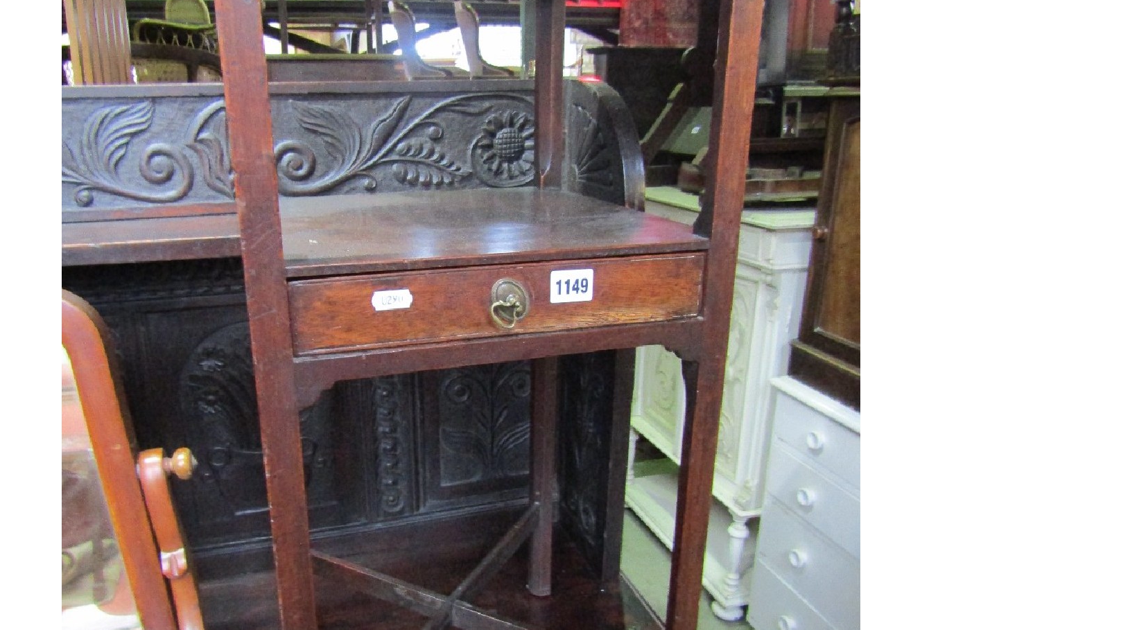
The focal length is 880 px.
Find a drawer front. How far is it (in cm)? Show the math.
Location: (475, 296)
Endpoints: (294, 317), (700, 285)
Apparent span = sqrt((700 - 294)^2 + (317 - 285)^2) = 407 px
True span: about 32.6 cm
Depth = focal length * true span / apparent span = 880 * 32.6 / 407 = 70.5 cm
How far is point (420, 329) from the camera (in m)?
0.704
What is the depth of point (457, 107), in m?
1.098
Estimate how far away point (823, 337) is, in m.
1.257
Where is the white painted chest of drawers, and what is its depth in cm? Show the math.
Location: (740, 396)
Endpoints: (714, 608), (757, 213)
Apparent span = sqrt((757 - 714)^2 + (608 - 213)^2) = 397 px
True span: about 65.7 cm
Depth = focal length * true span / apparent span = 880 * 65.7 / 397 = 145.6 cm
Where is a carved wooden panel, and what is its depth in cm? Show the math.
Location: (331, 145)
Endpoints: (62, 149), (633, 132)
Apparent span = sqrt((633 - 62)^2 + (149 - 132)^2) = 571 px
True span: about 68.2 cm
Depth = focal length * true span / apparent span = 880 * 68.2 / 571 = 105.1 cm
